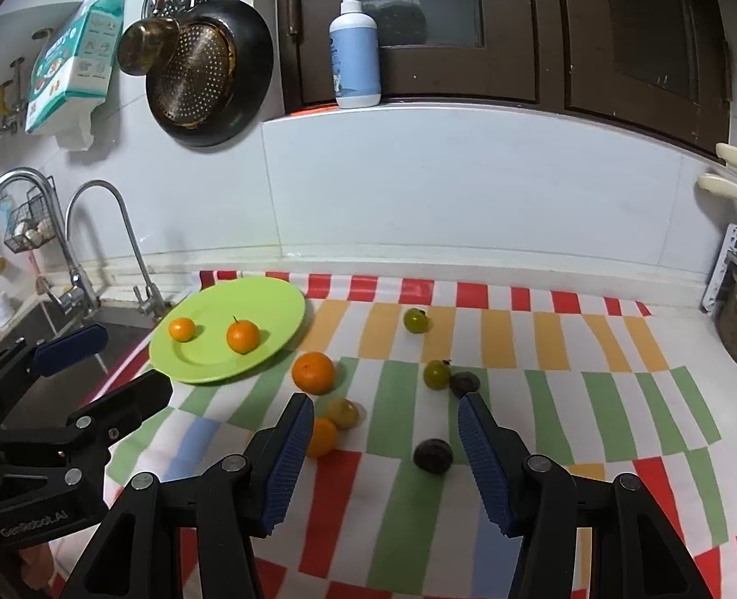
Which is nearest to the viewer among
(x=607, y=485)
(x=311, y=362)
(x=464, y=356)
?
(x=607, y=485)

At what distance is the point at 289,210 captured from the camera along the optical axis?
44.5cm

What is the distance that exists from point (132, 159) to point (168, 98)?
18.0 centimetres

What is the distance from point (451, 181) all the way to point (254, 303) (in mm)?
308

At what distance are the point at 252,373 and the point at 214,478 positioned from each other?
0.942 ft

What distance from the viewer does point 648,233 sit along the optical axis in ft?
1.106

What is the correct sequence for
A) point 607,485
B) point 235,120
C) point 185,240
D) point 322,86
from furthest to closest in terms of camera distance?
point 185,240, point 322,86, point 235,120, point 607,485

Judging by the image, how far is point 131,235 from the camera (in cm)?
40.4

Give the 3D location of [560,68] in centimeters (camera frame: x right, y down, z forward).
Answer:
(25.4, -32.1, 30.9)

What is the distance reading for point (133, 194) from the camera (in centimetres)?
47.6

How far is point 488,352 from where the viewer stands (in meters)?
0.336

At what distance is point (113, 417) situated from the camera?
0.089m

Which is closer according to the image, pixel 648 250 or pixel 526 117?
pixel 526 117

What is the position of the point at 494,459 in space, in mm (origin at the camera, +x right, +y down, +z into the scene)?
(33, 42, 75)

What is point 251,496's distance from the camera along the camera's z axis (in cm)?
6.6

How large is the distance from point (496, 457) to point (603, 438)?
239mm

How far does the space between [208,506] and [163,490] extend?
0.063 ft

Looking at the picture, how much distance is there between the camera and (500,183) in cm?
36.6

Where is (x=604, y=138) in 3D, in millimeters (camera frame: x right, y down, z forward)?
(289, -206, 294)

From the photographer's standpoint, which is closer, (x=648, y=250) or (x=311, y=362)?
(x=311, y=362)

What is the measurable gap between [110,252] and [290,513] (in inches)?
27.33

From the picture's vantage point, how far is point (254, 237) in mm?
480
